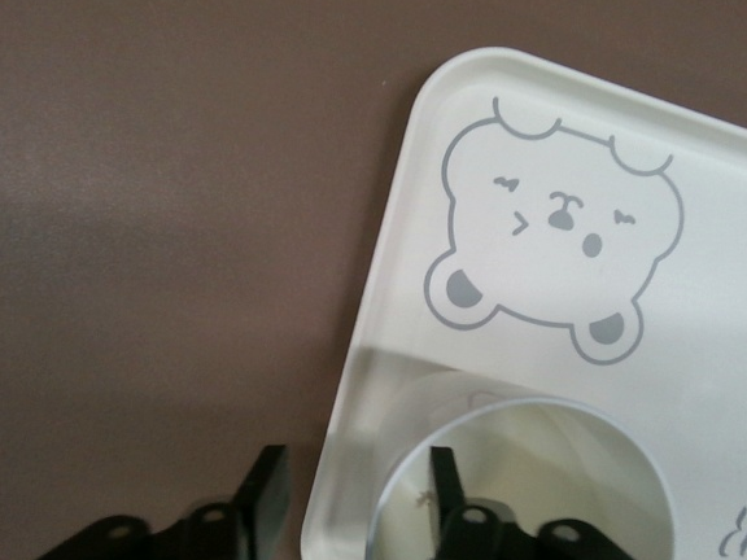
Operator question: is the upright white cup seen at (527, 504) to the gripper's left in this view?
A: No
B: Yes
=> A
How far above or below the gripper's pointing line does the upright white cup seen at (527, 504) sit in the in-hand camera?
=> down by 1.6 cm
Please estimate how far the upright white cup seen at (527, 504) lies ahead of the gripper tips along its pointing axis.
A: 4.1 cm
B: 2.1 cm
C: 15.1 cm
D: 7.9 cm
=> B
